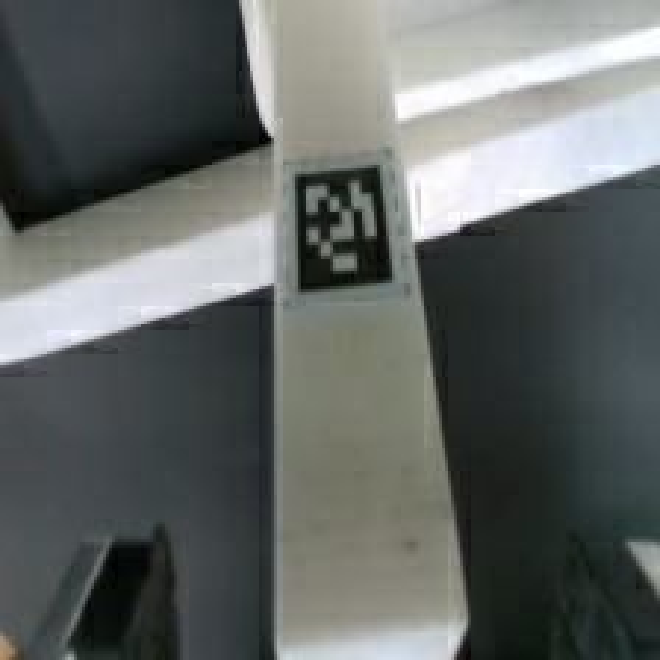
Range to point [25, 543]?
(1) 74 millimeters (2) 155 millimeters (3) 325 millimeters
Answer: (3) 325 millimeters
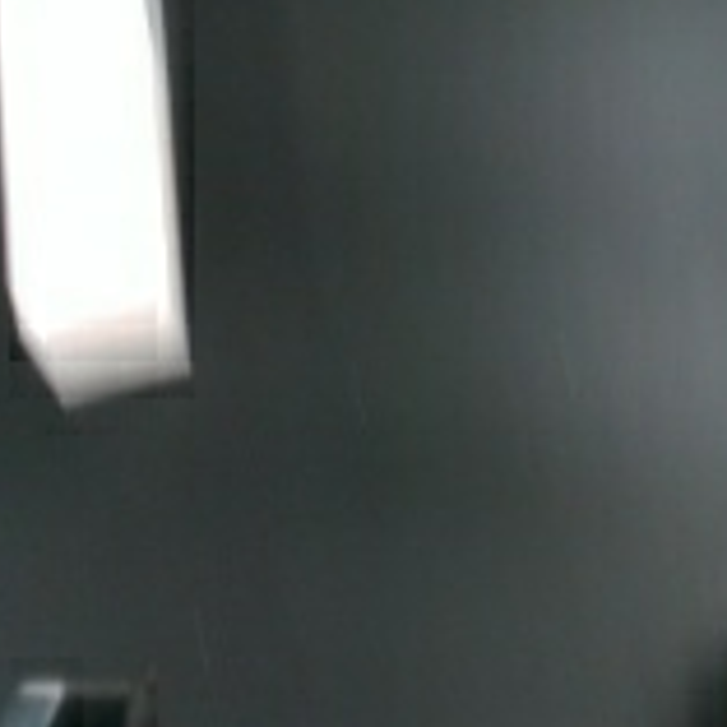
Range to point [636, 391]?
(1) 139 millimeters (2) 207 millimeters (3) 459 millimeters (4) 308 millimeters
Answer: (2) 207 millimeters
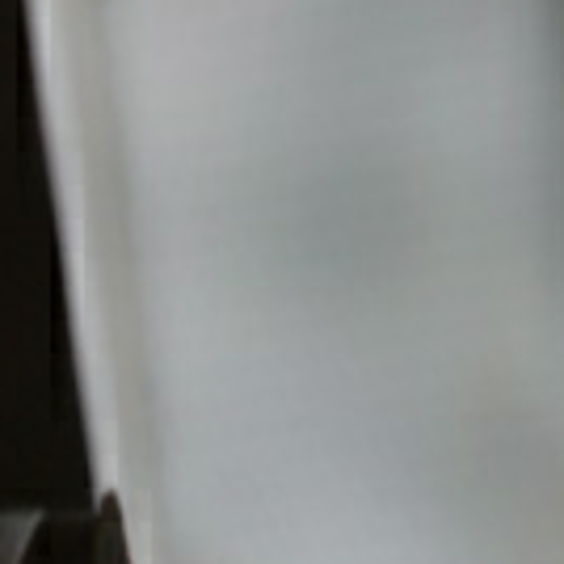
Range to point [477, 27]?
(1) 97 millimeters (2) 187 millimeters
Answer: (2) 187 millimeters
